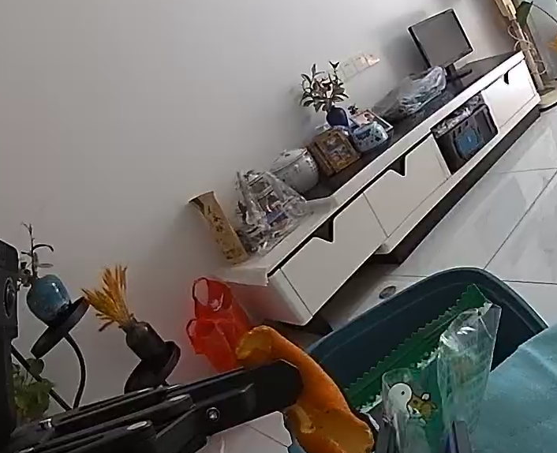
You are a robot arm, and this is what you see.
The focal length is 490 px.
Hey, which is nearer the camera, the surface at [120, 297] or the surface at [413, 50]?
The surface at [120, 297].

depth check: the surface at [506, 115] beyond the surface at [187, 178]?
Yes.

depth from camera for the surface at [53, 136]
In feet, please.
5.4 ft.

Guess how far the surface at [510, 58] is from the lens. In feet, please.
7.9 ft.

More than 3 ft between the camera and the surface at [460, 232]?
Yes.

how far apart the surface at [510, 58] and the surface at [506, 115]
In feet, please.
1.3 ft.

